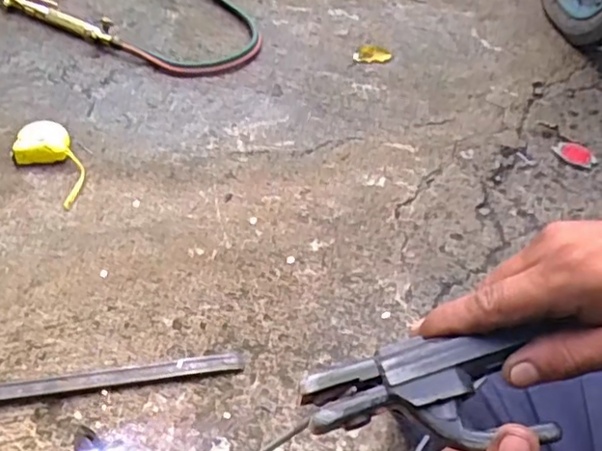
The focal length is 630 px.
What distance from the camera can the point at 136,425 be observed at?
28.08 inches

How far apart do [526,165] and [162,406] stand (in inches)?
31.08

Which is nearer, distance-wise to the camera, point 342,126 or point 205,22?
point 342,126

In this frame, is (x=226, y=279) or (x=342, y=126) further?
(x=342, y=126)

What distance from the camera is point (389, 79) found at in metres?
1.36

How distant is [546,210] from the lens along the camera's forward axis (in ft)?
3.48

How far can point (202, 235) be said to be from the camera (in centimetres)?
96.2

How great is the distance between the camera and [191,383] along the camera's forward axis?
75.7 cm

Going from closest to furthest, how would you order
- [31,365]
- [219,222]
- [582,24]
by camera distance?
[31,365], [219,222], [582,24]

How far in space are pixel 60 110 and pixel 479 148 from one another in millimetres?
803

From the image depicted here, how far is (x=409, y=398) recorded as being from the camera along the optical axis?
11.72 inches

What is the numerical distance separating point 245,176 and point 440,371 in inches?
31.26

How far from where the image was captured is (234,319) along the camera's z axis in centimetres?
83.9

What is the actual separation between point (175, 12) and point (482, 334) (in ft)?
4.63

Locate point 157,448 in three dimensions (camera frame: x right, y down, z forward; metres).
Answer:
(-0.160, 0.249, 0.693)

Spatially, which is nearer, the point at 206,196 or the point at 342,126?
the point at 206,196

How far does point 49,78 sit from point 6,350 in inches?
27.36

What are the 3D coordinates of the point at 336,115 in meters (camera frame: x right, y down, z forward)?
(0.071, -0.222, 1.263)

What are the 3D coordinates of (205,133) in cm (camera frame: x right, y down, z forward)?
(-17.8, -17.1, 116.2)

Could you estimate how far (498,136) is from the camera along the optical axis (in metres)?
1.22

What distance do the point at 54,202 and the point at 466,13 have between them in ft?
4.17

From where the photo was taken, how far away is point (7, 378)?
753 millimetres

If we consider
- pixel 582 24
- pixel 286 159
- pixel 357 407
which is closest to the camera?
pixel 357 407
